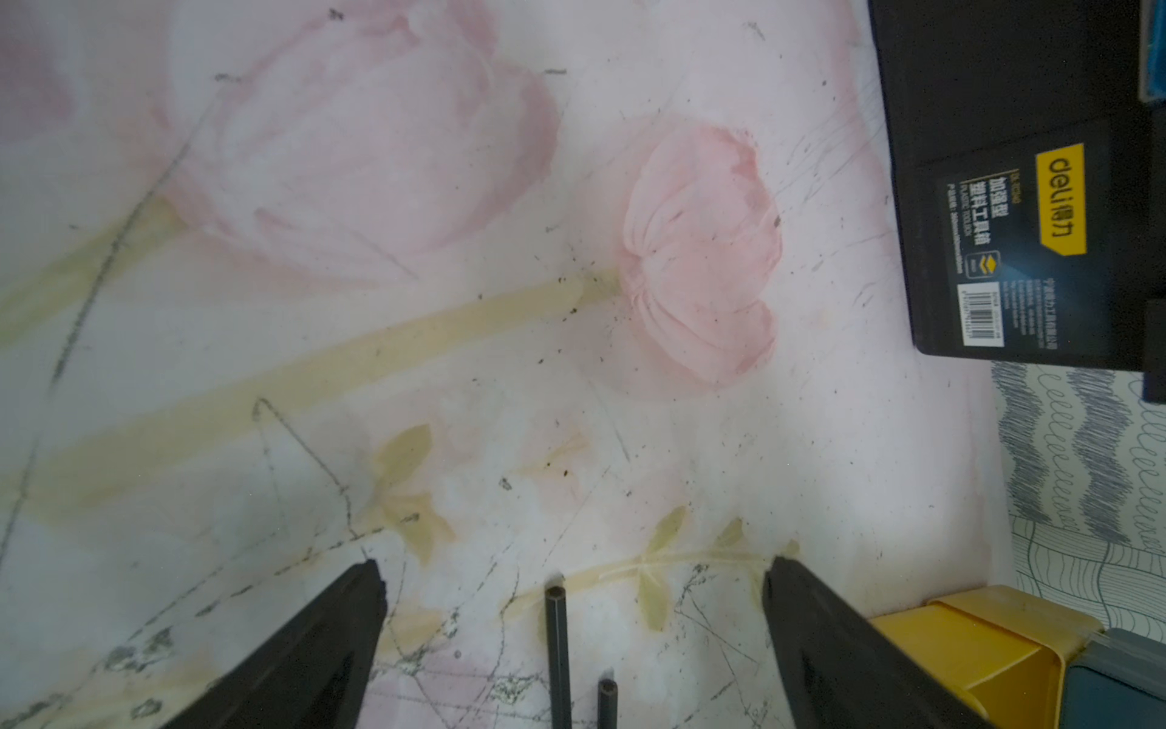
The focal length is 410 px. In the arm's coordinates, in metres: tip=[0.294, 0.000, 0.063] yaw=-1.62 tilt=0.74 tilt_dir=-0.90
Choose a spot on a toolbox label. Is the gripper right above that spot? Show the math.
Toolbox label: at (1009, 253)
Spot straight below the gripper: (496, 520)
Error right in the picture ≈ 0.294 m
Error up in the picture ≈ 0.103 m
Picture right, in the arm's axes = (cos(yaw), sin(yaw)) = (cos(-1.62), sin(-1.62)) = (-0.049, -0.999)
Picture up, in the arm's axes = (-sin(yaw), cos(yaw)) = (0.999, -0.049)
Move = error right × picture right + error up × picture up = 0.294 × (-0.049, -0.999) + 0.103 × (0.999, -0.049) = (0.088, -0.299) m
New position = tip + move = (0.294, 0.000) + (0.088, -0.299) = (0.382, -0.299) m
Distance to move = √(0.088² + (-0.299)²) = 0.312 m
Lined up (within 0.02 m)? 0.312 ≥ 0.02, so no
